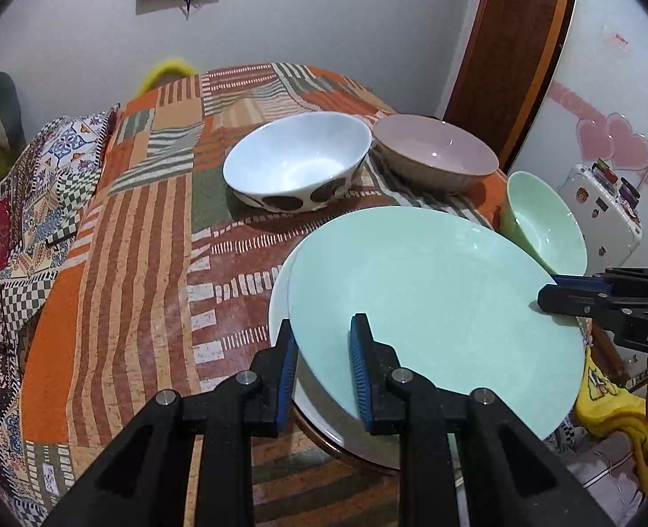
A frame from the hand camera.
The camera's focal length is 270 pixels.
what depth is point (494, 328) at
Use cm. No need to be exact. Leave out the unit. 14
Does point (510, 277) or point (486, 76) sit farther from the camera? point (486, 76)
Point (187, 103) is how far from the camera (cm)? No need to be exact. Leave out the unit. 51
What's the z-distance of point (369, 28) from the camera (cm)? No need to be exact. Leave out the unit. 123
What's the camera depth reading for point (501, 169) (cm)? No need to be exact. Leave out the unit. 117
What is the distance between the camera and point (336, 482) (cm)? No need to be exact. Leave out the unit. 11
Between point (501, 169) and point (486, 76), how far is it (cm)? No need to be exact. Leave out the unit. 102
